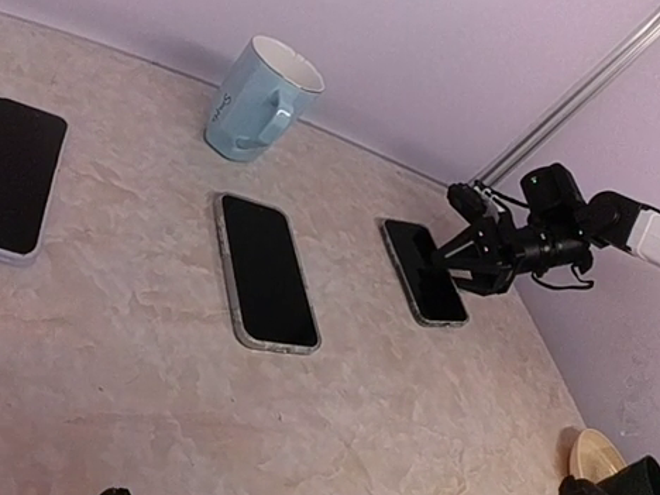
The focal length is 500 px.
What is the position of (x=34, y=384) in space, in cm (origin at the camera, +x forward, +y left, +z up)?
(23.2, 16.2, -7.3)

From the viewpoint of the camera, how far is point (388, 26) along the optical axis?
0.612 meters

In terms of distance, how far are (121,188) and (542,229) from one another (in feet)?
1.517

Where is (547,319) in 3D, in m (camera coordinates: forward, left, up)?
(0.817, -0.384, -0.124)

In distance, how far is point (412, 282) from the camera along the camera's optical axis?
1.807ft

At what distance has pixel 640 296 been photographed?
0.698 metres

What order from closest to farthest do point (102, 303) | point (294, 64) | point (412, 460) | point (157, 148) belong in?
1. point (102, 303)
2. point (412, 460)
3. point (157, 148)
4. point (294, 64)

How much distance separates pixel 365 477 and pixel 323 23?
20.13 inches

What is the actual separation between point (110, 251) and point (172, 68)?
32.8cm

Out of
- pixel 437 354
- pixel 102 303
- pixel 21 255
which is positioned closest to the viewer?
pixel 21 255

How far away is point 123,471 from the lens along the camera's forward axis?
0.235 metres

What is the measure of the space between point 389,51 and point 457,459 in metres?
0.518

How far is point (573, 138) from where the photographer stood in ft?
2.750

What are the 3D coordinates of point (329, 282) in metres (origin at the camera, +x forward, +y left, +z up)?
(0.466, 0.001, -0.033)

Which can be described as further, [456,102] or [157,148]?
[456,102]

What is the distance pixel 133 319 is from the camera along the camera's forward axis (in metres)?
0.305

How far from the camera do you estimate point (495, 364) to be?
580 mm

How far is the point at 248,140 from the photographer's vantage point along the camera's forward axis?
45.8 centimetres

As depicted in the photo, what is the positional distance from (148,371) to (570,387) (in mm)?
720

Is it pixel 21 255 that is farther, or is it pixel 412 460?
pixel 412 460

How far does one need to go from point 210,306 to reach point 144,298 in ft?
0.174

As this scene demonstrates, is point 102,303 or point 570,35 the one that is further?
point 570,35

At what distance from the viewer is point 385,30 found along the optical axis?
2.027ft
